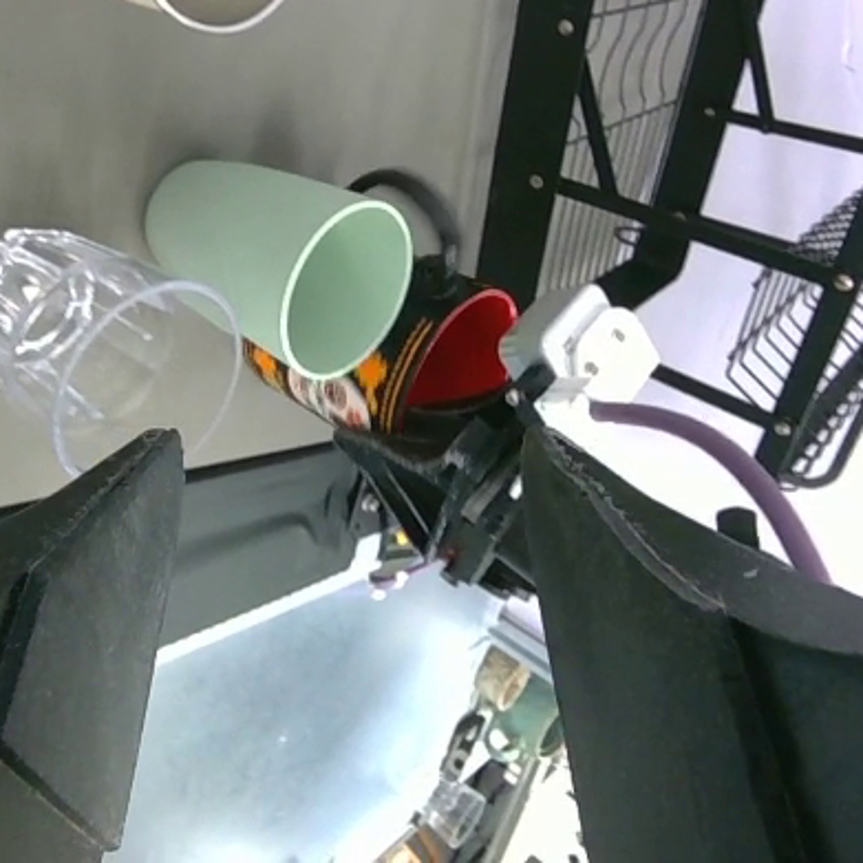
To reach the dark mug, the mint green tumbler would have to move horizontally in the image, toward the right.
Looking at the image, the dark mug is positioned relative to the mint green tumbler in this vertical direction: down.
